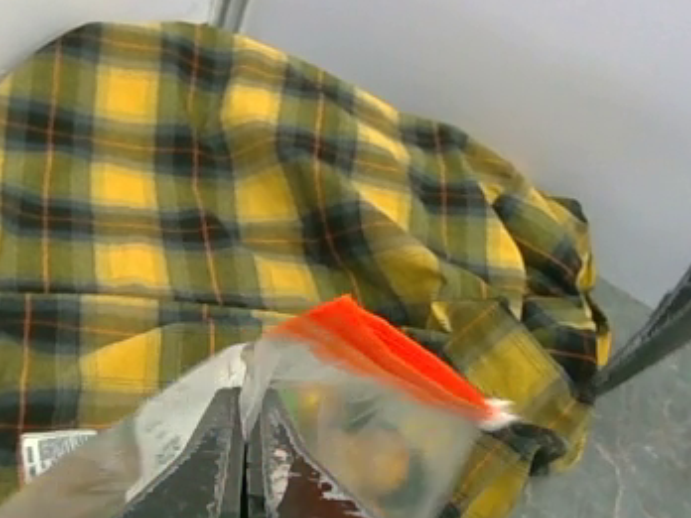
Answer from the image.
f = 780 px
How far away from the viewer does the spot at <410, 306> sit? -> The camera is 64 cm from the spot at <410, 306>.
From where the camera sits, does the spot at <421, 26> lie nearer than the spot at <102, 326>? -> No
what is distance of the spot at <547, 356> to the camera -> Looks like 62 cm.
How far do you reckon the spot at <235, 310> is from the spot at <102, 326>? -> Roughly 10 cm in a straight line.
